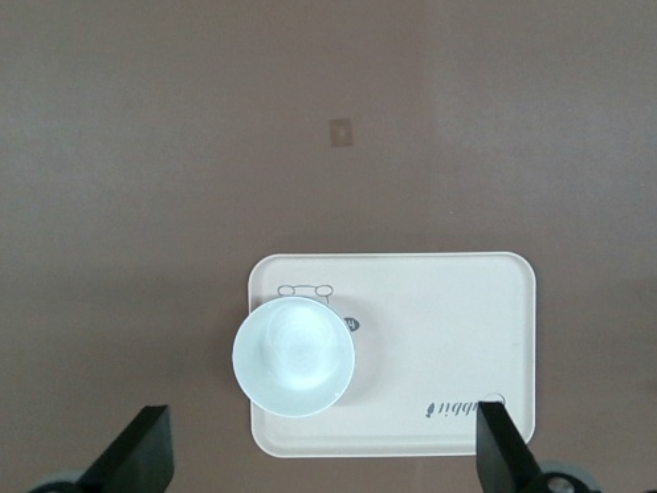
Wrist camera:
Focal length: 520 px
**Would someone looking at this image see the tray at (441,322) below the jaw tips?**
No.

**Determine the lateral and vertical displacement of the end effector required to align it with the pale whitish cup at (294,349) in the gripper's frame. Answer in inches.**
Move the gripper 2.3 in left and 4.2 in down.

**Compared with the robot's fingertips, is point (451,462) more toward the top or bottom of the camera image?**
Point (451,462) is nearer the bottom of the camera image than the robot's fingertips.

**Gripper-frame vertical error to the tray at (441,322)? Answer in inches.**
The up/down offset of the tray at (441,322) from the tool axis, in gripper coordinates, is 3.3 in down.

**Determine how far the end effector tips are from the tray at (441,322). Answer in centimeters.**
40.5 cm away.

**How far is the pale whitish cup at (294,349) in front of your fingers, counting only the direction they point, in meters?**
Around 0.367 m forward.

